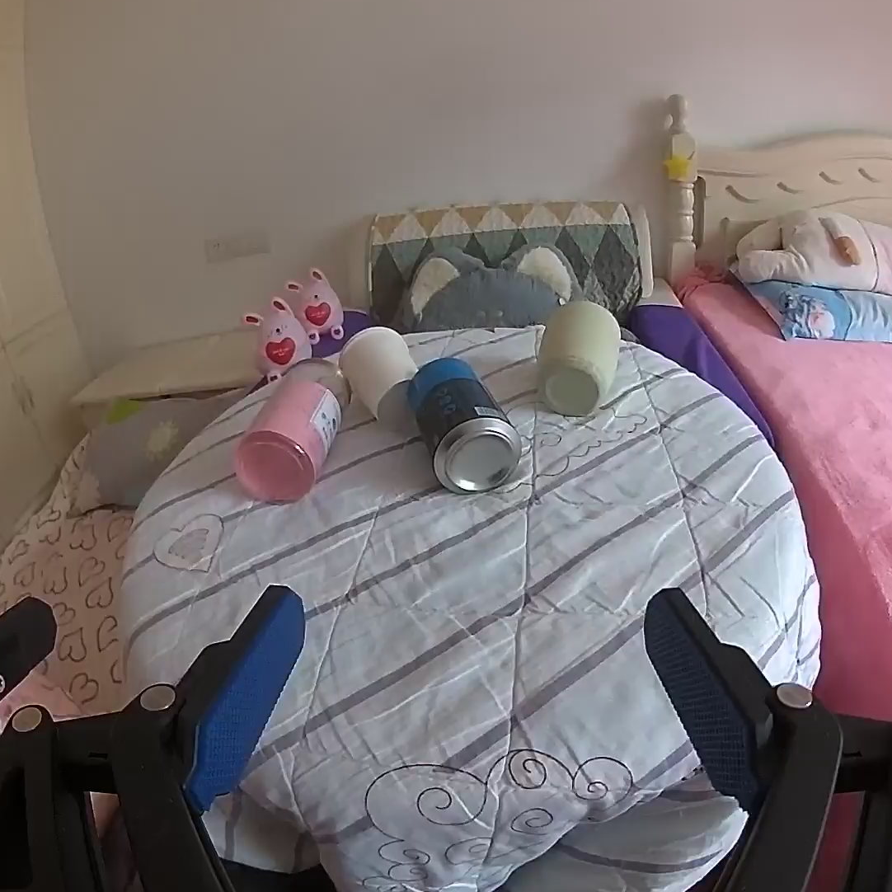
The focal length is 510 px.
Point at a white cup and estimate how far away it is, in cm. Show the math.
Location: (378, 367)
Opposite edges: (358, 397), (416, 364)
Span in pixels = √((416 − 358)² + (397 − 364)²) = 67 px
Physical span ≈ 6.0 cm
Depth = focal length × physical span / span in pixels = 510 × 6.0 / 67 = 45.7 cm
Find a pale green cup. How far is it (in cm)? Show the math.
Location: (579, 344)
Opposite edges: (539, 348), (616, 367)
Span in pixels = √((616 − 539)² + (367 − 348)²) = 79 px
Physical span ≈ 7.1 cm
Depth = focal length × physical span / span in pixels = 510 × 7.1 / 79 = 45.8 cm
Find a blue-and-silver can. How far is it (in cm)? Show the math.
Location: (470, 437)
Opposite edges: (424, 439), (501, 410)
Span in pixels = √((501 − 424)² + (439 − 410)²) = 82 px
Physical span ≈ 5.9 cm
Depth = focal length × physical span / span in pixels = 510 × 5.9 / 82 = 36.7 cm
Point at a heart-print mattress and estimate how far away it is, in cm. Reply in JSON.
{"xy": [474, 731], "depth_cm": 22.0}
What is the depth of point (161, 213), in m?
1.34
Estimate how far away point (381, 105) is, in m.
1.13
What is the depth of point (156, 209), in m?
1.34
